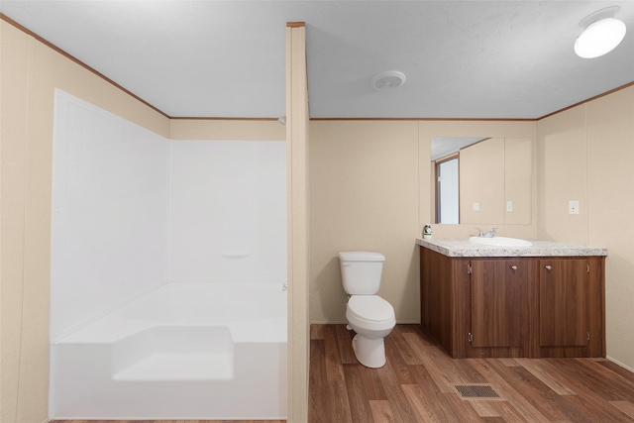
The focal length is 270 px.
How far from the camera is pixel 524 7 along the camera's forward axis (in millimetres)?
1242

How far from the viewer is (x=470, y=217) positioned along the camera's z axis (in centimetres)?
278

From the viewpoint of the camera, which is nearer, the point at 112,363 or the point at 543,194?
the point at 112,363

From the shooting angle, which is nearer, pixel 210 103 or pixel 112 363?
pixel 112 363

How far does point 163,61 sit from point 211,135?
3.41 feet

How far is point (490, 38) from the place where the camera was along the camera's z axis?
4.78ft

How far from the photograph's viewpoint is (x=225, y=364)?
1.68m

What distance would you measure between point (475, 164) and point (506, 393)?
6.58 feet

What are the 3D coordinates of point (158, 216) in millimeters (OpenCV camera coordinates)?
(-1492, 46, 2525)

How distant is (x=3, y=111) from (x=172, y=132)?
4.71 ft

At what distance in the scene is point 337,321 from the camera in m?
2.77

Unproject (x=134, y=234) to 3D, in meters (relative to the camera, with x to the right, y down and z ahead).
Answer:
(-1.52, 0.19, 2.23)

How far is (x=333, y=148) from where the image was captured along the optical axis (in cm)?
278

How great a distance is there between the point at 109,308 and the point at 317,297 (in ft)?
5.65

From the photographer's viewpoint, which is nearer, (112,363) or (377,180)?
(112,363)

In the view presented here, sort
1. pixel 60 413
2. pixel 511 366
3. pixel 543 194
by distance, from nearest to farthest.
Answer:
pixel 60 413
pixel 511 366
pixel 543 194

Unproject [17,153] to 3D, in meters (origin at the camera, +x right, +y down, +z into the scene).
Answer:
(-1.51, -0.29, 1.36)

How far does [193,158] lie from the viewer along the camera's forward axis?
2697 mm

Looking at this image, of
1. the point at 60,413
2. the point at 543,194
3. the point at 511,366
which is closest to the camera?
the point at 60,413

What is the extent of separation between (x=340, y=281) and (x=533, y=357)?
1.67m

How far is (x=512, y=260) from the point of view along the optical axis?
2.14 meters

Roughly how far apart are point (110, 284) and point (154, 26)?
5.71 feet

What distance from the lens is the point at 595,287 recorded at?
212 centimetres
